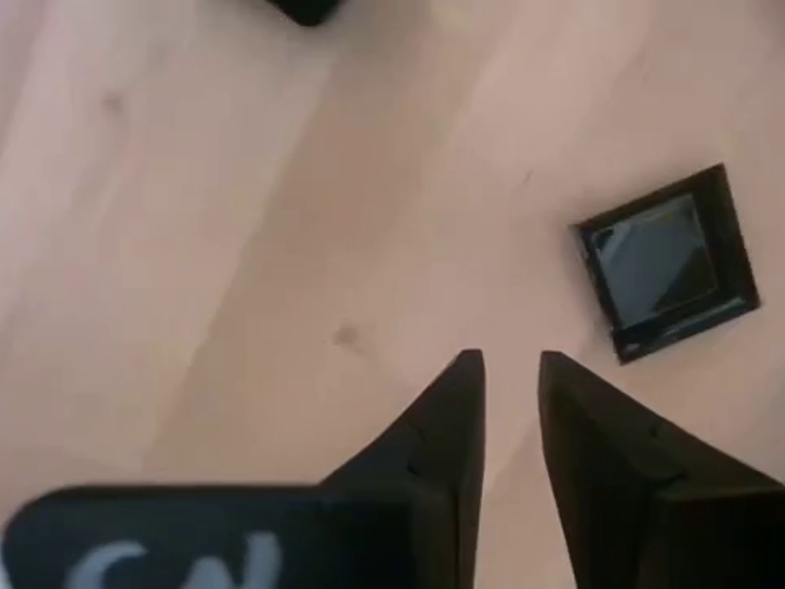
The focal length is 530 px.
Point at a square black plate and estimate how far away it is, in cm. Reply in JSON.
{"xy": [661, 246], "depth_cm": 21.5}
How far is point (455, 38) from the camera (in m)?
0.19
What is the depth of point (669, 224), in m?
0.21
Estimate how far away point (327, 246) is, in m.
0.21
